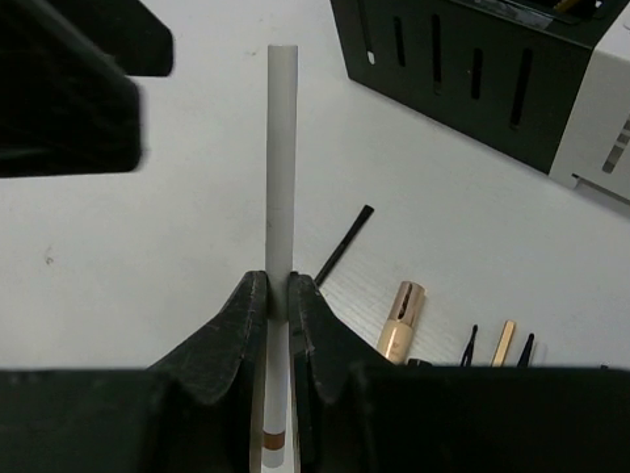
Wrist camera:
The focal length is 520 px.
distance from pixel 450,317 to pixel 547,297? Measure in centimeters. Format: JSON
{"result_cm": 6.3}
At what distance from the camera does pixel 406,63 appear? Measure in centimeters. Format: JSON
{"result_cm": 38.5}
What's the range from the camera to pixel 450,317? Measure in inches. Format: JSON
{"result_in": 14.0}
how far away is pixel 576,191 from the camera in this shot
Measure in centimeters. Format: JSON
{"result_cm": 37.6}
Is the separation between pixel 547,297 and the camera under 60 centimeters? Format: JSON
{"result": true}
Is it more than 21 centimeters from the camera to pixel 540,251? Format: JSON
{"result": true}
